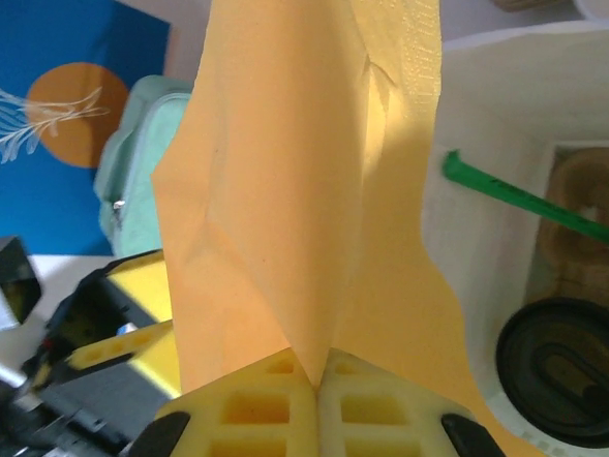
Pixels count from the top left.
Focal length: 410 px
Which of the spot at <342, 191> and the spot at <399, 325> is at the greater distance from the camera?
spot at <399, 325>
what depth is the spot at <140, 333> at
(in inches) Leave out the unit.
8.4
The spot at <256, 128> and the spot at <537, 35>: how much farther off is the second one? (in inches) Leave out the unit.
2.2
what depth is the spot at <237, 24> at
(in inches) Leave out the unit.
3.7
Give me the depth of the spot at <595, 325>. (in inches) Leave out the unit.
9.7
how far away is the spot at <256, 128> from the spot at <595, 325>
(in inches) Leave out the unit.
10.2
